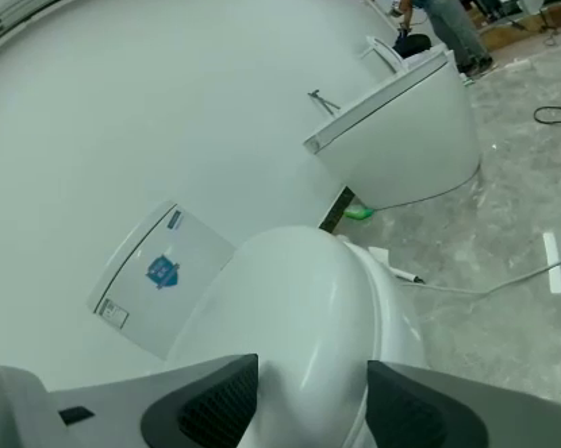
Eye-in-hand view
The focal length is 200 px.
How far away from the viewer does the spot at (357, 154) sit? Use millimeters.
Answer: 783
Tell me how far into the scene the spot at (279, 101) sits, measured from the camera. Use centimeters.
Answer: 122.1
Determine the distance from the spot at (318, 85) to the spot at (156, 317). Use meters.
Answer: 1.671
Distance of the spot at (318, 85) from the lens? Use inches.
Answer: 55.2
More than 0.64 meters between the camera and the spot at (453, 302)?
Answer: no
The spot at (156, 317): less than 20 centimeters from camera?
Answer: no
